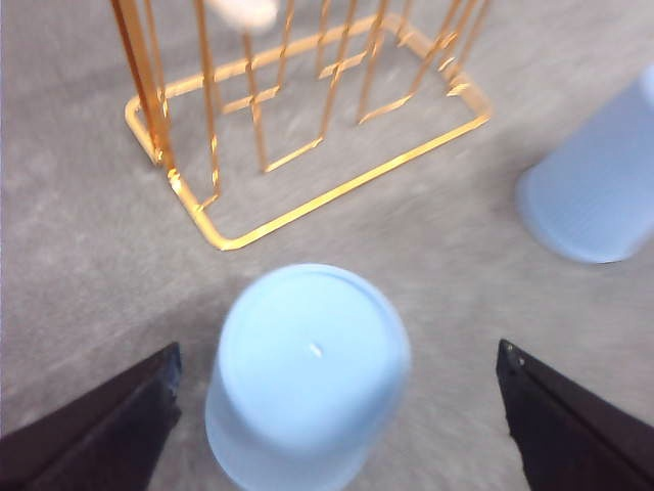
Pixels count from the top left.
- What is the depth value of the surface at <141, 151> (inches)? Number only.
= 11.8
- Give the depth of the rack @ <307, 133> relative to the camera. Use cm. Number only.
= 32.3
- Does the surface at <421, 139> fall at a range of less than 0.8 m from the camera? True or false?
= True.
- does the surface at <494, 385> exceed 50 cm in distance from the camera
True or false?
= False.
